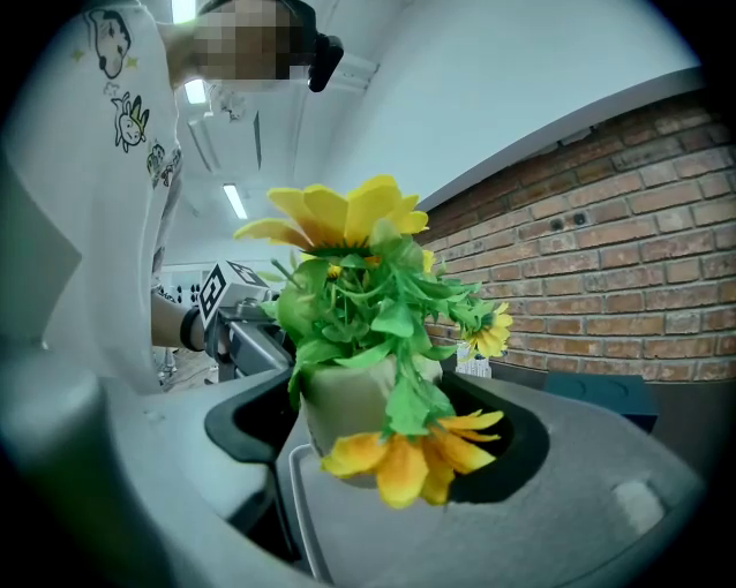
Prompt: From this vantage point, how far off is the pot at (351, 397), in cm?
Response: about 6.2 cm

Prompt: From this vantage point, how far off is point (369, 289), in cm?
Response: about 7.5 cm

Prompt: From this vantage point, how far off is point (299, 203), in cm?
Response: about 6.0 cm

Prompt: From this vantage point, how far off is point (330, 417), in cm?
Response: about 6.5 cm

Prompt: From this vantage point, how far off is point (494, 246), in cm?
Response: about 52.7 cm

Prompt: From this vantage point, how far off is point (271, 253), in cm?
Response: about 378.9 cm

